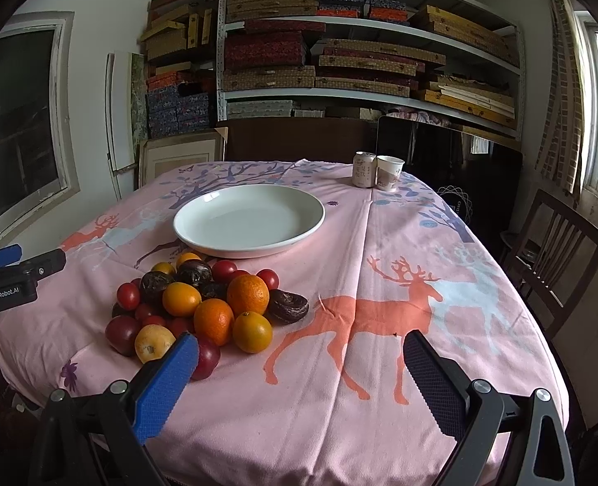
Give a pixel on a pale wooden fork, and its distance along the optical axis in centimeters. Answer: pale wooden fork not visible
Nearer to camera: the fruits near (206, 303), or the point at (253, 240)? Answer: the fruits near (206, 303)
